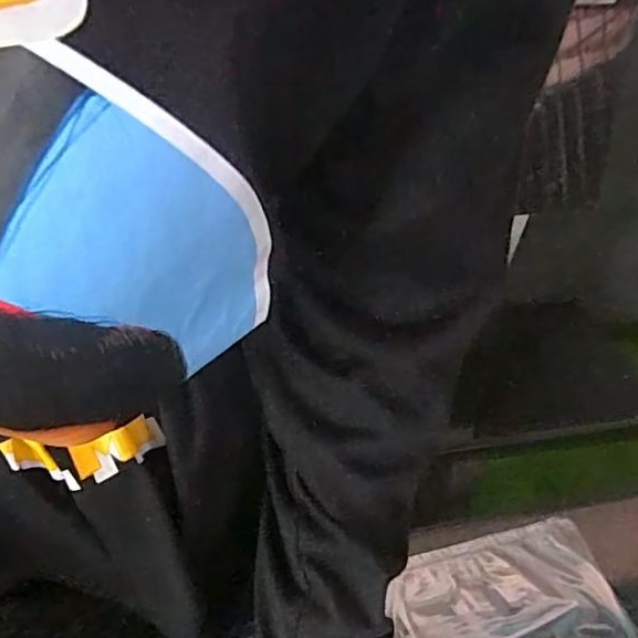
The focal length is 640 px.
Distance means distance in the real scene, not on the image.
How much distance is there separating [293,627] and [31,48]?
0.860 ft

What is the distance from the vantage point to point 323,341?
0.922ft

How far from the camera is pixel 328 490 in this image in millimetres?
283

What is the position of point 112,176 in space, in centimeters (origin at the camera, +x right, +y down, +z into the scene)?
(-3.7, -2.3, 12.0)

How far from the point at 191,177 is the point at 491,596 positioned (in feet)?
1.322

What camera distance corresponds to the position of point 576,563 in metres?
0.451

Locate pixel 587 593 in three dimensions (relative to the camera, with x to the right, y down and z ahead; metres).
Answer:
(0.193, 0.200, 0.434)

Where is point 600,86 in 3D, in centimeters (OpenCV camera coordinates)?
(47.2, -36.3, 122.7)

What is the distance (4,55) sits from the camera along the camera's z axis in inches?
4.32

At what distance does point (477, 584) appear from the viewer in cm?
43.3

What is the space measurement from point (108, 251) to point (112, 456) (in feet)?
0.511

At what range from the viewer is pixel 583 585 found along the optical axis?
0.438 m

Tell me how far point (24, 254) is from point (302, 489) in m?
0.193

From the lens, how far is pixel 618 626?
416 mm

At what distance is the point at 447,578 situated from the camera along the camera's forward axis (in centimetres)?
43.0

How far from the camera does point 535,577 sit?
440 mm
